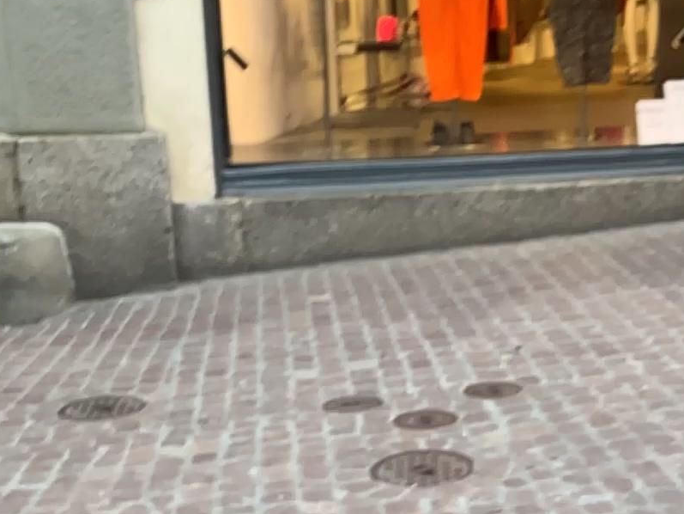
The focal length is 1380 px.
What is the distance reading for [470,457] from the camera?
384cm

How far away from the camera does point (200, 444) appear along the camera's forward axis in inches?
166

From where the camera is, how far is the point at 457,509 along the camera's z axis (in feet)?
11.4

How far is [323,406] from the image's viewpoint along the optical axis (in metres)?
4.47
